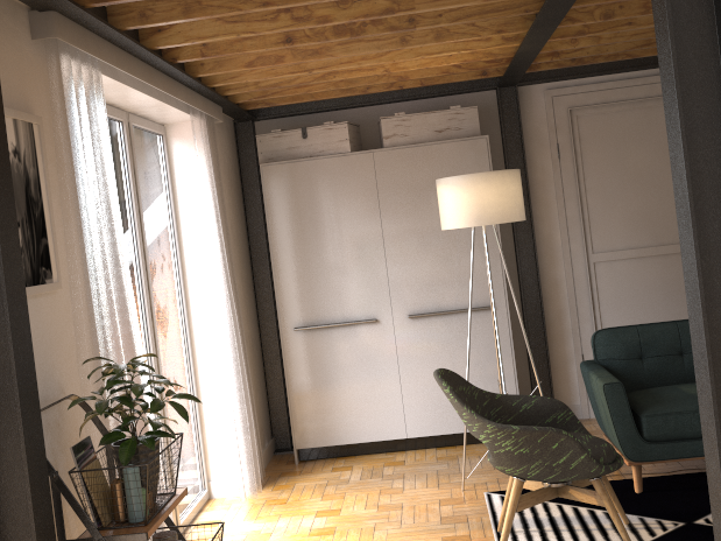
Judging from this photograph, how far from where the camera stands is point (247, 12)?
155 inches

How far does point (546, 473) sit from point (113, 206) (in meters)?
2.08

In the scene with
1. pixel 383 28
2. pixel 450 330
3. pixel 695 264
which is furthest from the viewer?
pixel 450 330

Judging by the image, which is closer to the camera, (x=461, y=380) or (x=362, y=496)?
(x=461, y=380)

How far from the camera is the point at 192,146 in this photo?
6.11 metres

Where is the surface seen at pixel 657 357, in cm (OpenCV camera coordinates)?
(164, 48, 580)

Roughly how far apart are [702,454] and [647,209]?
7.84 ft

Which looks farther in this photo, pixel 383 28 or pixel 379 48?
pixel 379 48

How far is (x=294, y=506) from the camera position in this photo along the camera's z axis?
5.81m

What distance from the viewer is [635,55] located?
21.9 feet

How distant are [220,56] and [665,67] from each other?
2.72 meters

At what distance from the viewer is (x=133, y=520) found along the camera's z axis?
118 inches

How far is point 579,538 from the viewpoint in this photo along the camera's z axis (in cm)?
472

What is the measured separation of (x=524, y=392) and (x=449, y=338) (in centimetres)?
90

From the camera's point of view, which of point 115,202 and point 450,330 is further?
point 450,330

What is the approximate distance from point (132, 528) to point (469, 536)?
234cm

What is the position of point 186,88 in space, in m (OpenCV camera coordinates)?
(-0.91, -0.96, 5.38)

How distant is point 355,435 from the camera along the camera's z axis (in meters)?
6.82

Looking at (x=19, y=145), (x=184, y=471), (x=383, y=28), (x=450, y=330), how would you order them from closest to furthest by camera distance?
(x=19, y=145) < (x=383, y=28) < (x=184, y=471) < (x=450, y=330)

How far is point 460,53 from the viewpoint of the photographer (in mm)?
5586

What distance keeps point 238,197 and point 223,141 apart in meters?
0.48

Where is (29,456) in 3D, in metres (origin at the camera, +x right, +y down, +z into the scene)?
(-0.84, 0.47, 2.60)

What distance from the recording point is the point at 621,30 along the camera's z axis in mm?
5523
